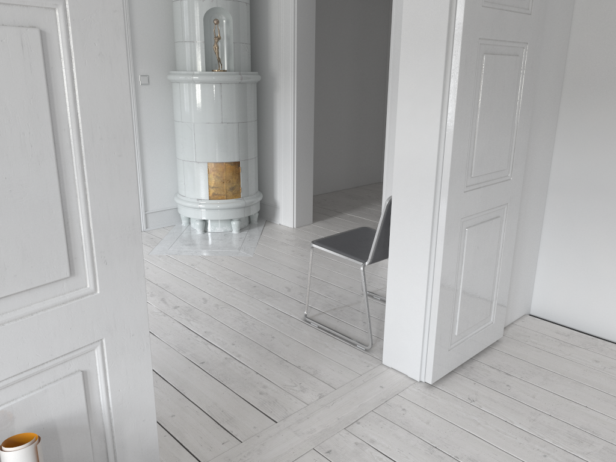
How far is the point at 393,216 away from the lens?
2.37 metres

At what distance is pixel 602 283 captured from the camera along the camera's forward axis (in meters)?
2.87

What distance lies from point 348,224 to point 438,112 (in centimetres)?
288

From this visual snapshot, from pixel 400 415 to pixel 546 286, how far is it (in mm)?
1410

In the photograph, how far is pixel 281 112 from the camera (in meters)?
4.61

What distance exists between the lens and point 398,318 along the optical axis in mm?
2464

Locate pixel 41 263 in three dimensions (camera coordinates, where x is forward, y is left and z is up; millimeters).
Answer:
(1068, 534, -68)

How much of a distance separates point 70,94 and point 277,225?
3820mm

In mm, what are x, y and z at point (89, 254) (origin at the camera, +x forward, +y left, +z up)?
(1152, 471, -54)

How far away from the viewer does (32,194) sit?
3.37ft

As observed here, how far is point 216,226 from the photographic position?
462 centimetres

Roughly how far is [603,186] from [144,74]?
11.3 ft

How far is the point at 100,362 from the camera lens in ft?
4.02

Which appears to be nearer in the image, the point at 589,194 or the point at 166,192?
the point at 589,194

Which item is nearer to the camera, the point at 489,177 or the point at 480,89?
the point at 480,89

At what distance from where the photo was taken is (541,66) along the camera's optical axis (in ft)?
8.54

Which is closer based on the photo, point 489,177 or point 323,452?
point 323,452

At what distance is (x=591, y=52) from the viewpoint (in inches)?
106

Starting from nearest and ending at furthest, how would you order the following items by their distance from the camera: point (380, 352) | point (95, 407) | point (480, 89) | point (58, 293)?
point (58, 293), point (95, 407), point (480, 89), point (380, 352)

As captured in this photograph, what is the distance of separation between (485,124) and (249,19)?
9.23ft

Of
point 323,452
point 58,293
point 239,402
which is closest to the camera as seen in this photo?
point 58,293

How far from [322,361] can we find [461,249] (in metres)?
0.87

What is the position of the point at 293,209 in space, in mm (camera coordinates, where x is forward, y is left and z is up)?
(4757, 131, 174)
